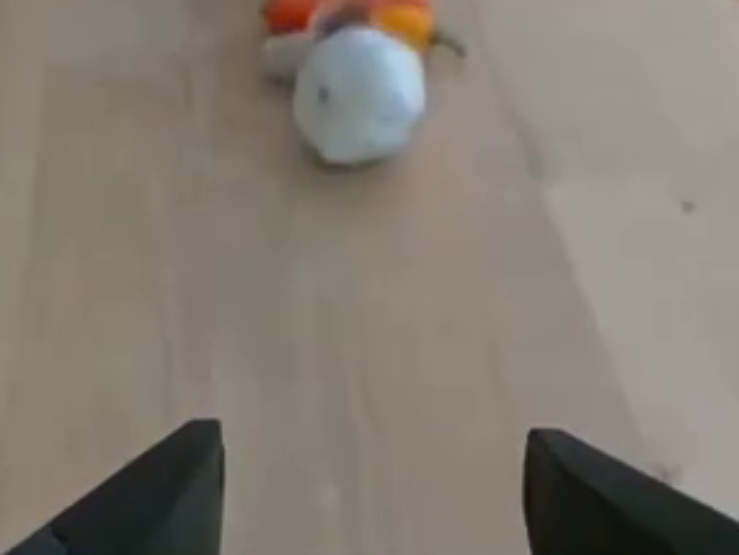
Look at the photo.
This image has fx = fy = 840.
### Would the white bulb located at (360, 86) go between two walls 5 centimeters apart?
Yes.

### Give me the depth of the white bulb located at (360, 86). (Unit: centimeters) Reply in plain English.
The white bulb located at (360, 86) is at a depth of 22.0 centimeters.

